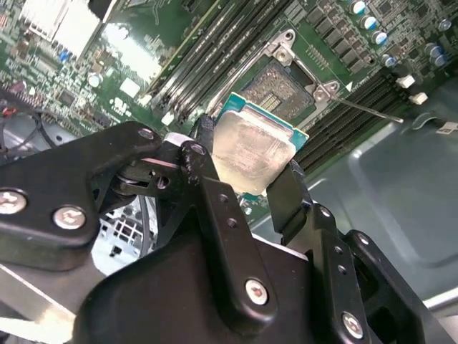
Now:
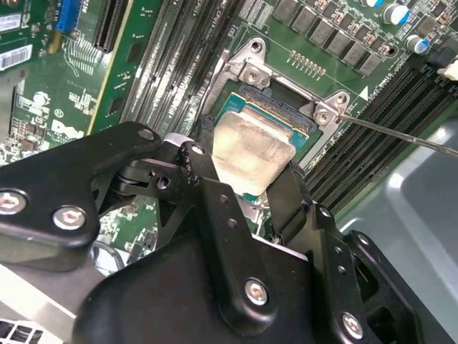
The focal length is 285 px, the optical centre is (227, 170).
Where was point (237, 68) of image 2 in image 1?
[272, 47]
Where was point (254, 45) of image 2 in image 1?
[287, 35]
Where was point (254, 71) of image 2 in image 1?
[284, 52]
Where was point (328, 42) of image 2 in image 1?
[335, 45]
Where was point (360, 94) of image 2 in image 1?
[346, 86]
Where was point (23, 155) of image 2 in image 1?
[88, 76]
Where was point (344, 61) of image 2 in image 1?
[341, 60]
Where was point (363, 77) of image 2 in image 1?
[350, 74]
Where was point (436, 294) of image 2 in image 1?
[369, 218]
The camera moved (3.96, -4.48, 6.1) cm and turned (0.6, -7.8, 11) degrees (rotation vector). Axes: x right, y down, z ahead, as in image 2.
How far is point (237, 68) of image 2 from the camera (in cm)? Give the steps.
In image 1: (272, 47)
Lens distortion: small
With the camera's turn undone = (272, 47) rotated by (-0.6, 7.8, -11) degrees = (287, 37)
Shift in x = 287 − 237 = 50 px
Pixels from centre = 287 − 227 = 60 px
Depth = (focal length × move right − pixels from centre × move ahead) / shift = (285 × 3.96 − 60 × 6.1) / 50 = (1128.6 − 366) / 50 = 762.6 / 50 = 15.3 cm
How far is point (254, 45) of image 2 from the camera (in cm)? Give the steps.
In image 1: (287, 35)
Lens distortion: small
With the camera's turn undone = (287, 35) rotated by (-0.6, 7.8, -11) degrees = (300, 21)
Shift in x = 300 − 254 = 46 px
Pixels from centre = 300 − 227 = 73 px
Depth = (focal length × move right − pixels from centre × move ahead) / shift = (285 × 3.96 − 73 × 6.1) / 46 = (1128.6 − 445.3) / 46 = 683.3 / 46 = 14.9 cm
